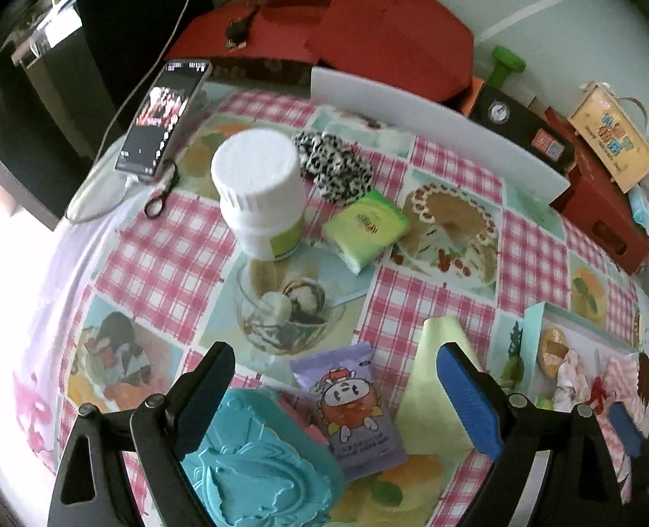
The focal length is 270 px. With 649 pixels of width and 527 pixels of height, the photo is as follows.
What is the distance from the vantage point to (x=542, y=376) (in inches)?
7.35

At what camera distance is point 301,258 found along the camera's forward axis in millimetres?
226

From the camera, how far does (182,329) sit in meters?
0.193

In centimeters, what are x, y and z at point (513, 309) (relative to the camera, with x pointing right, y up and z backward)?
(18.6, -4.4, -21.6)

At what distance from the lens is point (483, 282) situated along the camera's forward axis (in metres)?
0.224

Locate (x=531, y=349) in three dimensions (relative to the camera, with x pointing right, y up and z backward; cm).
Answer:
(18.2, -7.5, -17.6)

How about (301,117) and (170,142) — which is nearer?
(170,142)

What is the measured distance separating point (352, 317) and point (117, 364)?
211 mm

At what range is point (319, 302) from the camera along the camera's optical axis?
212mm

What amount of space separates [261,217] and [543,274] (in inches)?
11.83

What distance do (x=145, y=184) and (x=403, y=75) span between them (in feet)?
1.078

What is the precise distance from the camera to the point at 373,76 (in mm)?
283

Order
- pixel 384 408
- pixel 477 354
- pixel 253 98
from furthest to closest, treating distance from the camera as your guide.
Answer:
pixel 253 98 → pixel 477 354 → pixel 384 408

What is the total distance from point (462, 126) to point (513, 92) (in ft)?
1.100

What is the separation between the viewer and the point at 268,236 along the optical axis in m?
0.168

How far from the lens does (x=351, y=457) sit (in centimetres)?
14.8

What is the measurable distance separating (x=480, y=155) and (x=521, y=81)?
0.340 meters

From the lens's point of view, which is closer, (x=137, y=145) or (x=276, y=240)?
(x=276, y=240)

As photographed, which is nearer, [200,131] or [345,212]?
[345,212]

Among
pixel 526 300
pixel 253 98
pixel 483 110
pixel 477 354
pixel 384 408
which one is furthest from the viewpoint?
pixel 253 98

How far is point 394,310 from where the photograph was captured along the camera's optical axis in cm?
21.2

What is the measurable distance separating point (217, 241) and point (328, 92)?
254 mm

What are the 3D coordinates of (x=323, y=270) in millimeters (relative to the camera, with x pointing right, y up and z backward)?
(-1, -5, -223)
